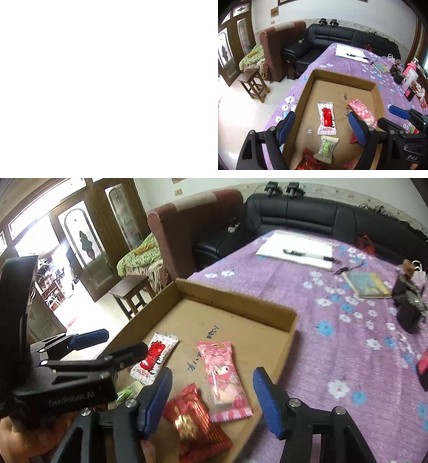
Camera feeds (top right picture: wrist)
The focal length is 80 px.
What distance separates the pink snack packet at 362,113 from the camera in cm? Round it. Number only.
16

What distance separates the shallow cardboard box at 344,78 from the camera in cm? Round it. Number only.
23

What distance separates the pen at 351,55 from the camera in cm? Round it. Number only.
40

What distance separates point 318,129 from the camera in cm? Round it. Number only.
16

